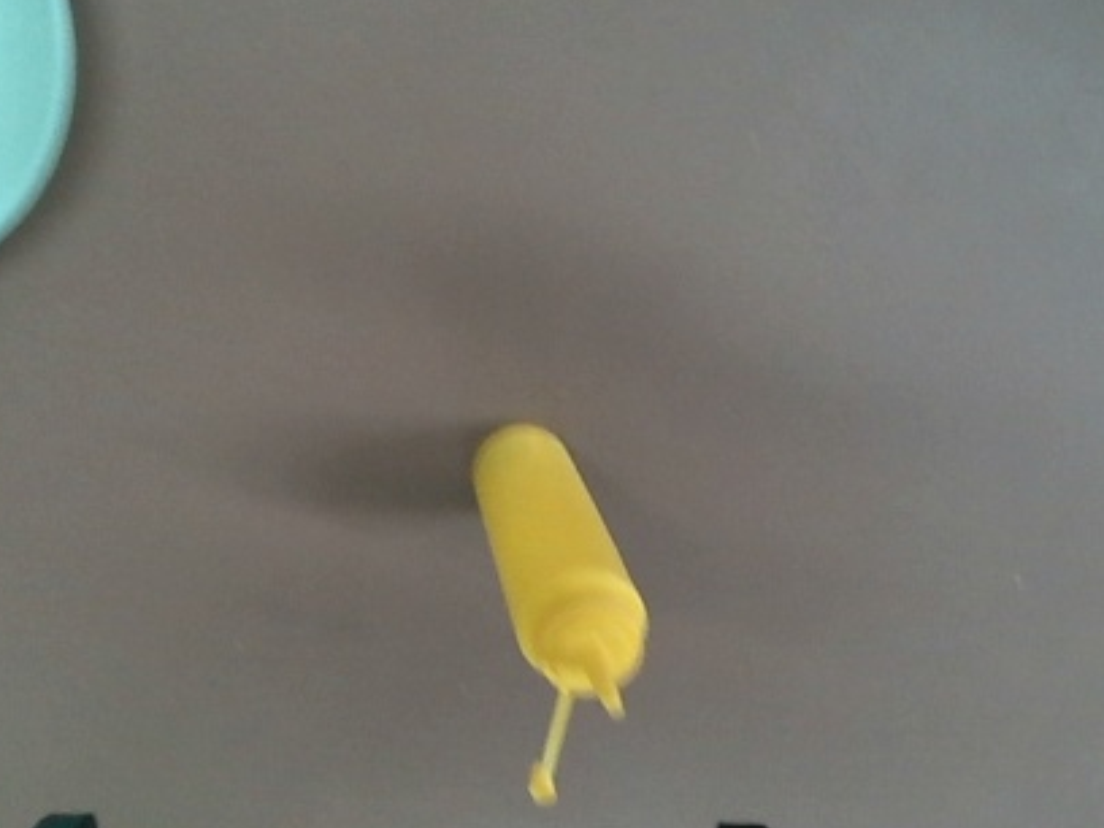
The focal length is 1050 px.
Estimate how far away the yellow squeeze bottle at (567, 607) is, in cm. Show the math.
Real span ≈ 4.8 cm
Edges: (511, 618), (638, 594)
Apparent span = √((638 − 511)² + (618 − 594)²) = 129 px
Distance = focal length × real span / apparent span = 1050 × 4.8 / 129 = 39.1 cm
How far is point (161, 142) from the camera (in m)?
0.415
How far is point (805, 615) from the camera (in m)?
0.568
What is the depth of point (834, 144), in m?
0.450
